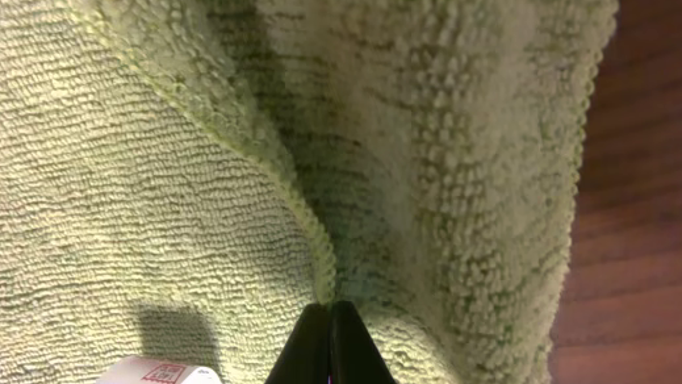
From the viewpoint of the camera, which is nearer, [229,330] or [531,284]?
[531,284]

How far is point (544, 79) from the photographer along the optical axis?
0.067 meters

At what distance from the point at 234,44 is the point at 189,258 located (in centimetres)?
5.0

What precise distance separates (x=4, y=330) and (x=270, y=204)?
84mm

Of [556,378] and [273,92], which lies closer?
[273,92]

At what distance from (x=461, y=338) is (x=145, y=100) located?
75 mm

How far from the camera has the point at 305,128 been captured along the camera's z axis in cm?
8.1

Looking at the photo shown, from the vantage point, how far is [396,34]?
0.182 ft

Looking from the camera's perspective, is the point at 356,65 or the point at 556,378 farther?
the point at 556,378

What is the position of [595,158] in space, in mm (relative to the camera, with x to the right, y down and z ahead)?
(48, -6, 81)

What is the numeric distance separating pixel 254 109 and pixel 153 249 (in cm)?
4.4

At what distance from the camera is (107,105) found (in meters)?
0.086

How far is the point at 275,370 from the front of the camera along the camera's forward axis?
0.215 feet

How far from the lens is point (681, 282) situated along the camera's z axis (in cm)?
8.8

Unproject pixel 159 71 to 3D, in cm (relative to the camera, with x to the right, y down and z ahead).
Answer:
(-3.3, -2.2, 7.6)

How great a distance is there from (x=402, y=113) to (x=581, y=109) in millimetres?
36

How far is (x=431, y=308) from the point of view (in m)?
0.079

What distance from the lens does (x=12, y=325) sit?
10.9 cm

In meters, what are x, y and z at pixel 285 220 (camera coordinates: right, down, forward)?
(-0.012, 0.006, 0.091)

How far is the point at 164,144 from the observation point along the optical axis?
0.286 ft
